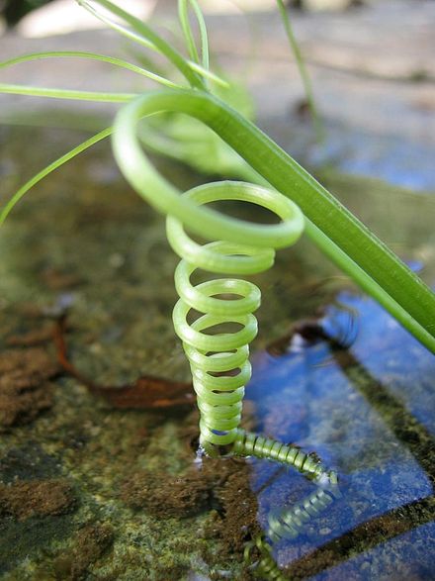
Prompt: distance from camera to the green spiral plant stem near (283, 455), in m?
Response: about 0.160m

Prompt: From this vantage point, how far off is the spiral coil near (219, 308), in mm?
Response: about 141mm

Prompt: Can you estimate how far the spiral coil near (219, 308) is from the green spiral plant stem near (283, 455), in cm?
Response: about 3.2cm

